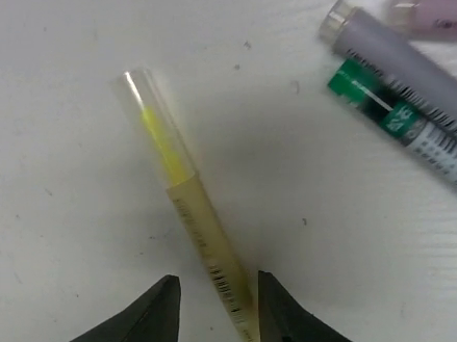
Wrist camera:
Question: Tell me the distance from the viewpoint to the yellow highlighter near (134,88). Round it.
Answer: 14 cm

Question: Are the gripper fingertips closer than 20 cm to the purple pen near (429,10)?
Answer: Yep

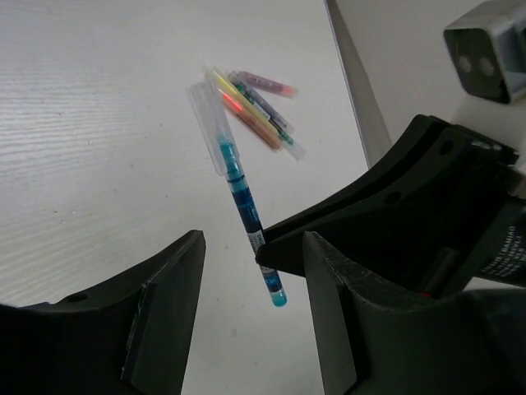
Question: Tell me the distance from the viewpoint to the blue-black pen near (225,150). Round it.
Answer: 16 cm

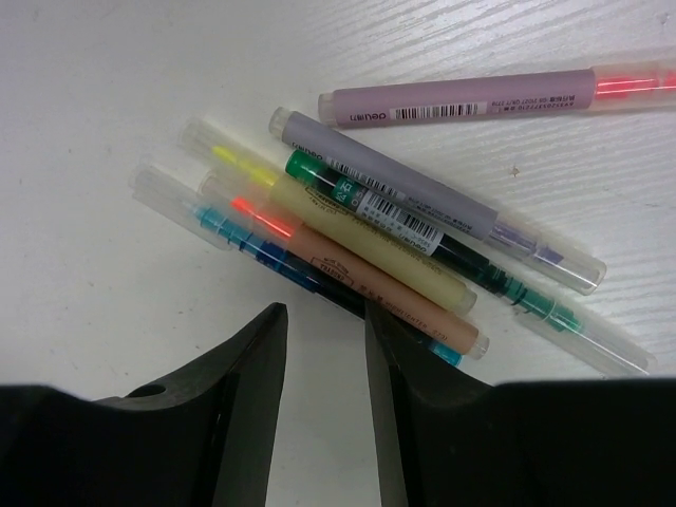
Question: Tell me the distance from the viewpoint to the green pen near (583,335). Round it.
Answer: 15 cm

